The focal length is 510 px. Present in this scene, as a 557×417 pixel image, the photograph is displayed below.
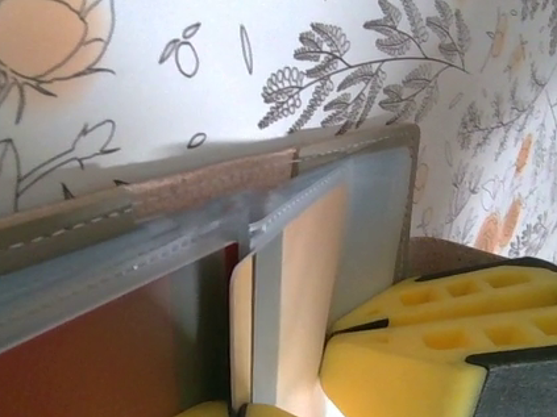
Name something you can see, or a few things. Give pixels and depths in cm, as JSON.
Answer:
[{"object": "red card", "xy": [52, 387], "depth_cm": 6.1}]

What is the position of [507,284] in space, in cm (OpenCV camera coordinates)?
(6.2, 2.1, 14.5)

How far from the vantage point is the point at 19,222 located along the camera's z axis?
66mm

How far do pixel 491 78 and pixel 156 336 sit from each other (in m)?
0.177

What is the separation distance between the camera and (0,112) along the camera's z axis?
0.200 ft

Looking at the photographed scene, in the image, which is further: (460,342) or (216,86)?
(460,342)

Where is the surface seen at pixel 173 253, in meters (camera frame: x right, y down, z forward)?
(-0.016, 0.007, 0.076)

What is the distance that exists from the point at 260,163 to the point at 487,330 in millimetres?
65

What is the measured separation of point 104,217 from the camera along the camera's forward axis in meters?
0.077

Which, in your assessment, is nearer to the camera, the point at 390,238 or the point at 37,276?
the point at 37,276

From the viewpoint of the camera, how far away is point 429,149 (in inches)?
6.84

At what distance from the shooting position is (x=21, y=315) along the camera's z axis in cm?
5.8

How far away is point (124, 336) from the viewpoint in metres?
0.069

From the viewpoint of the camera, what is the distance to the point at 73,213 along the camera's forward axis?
0.072 m

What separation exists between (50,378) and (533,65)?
0.249 meters

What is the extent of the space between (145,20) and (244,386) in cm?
6.1

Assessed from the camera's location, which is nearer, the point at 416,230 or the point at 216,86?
the point at 216,86

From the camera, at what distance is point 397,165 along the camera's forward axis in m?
0.144
